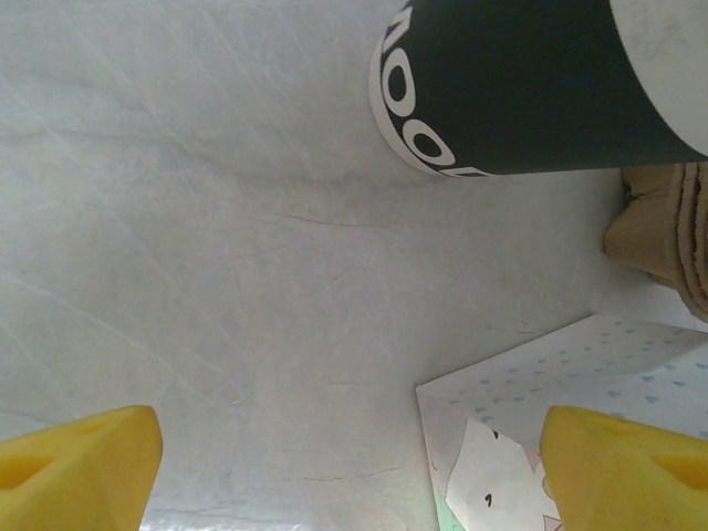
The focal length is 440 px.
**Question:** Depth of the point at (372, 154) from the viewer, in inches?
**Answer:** 6.2 inches

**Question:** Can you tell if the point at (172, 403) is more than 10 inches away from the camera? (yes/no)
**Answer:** no

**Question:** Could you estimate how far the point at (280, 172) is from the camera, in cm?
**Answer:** 14.2 centimeters

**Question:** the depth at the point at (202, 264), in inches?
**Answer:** 5.2 inches

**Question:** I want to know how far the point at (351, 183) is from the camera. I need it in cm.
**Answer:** 15.4 centimeters

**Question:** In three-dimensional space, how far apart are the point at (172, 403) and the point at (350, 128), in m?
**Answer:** 0.107 meters

